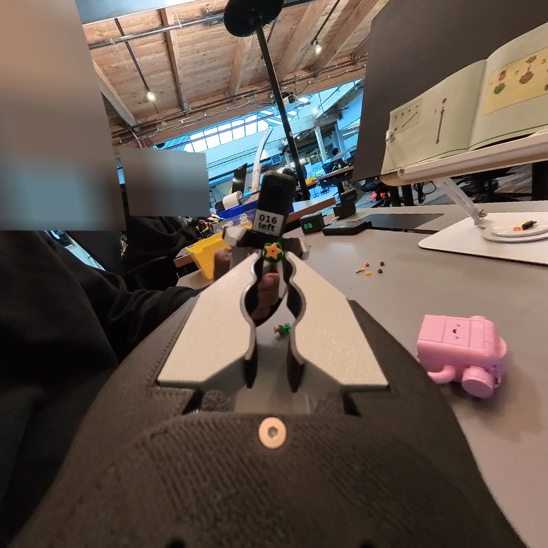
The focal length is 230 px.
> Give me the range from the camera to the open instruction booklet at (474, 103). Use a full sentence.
The image puts the open instruction booklet at (474, 103) at a depth of 280mm.
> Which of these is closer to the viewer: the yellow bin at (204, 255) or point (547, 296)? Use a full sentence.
Of the yellow bin at (204, 255) and point (547, 296), the one in front from the camera's view is point (547, 296).
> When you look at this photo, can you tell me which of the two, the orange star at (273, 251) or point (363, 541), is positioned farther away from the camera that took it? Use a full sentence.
Between point (363, 541) and the orange star at (273, 251), the one that lies farther from the camera is the orange star at (273, 251).
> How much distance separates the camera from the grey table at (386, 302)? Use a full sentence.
As far as I can tell, the grey table at (386, 302) is 307mm from the camera.
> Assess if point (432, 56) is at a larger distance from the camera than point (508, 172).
no
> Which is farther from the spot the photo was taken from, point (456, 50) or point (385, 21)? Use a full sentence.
Between point (456, 50) and point (385, 21), the object deeper in the scene is point (385, 21).
